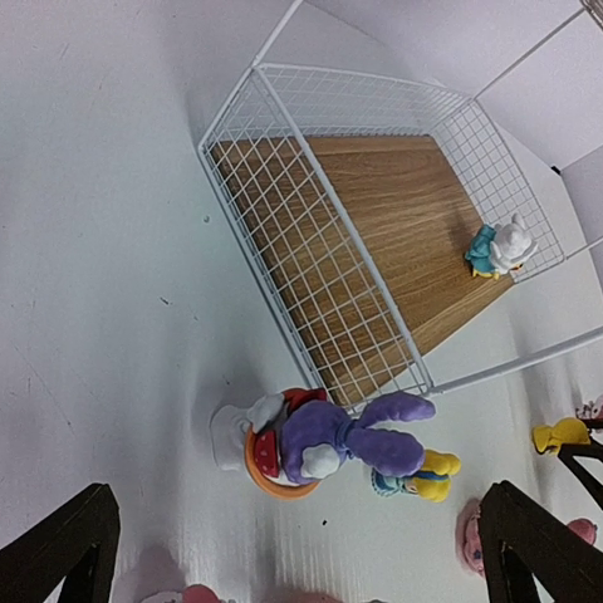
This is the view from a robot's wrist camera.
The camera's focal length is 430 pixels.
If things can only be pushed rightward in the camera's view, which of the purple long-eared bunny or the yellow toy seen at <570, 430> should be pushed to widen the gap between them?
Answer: the yellow toy
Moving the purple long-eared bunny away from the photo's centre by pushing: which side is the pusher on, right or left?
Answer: left
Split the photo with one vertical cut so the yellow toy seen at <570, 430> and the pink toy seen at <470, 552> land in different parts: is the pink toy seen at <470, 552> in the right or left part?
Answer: left
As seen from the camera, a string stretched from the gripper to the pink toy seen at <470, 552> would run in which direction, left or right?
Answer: right
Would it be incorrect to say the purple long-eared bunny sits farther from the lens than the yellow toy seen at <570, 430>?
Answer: yes
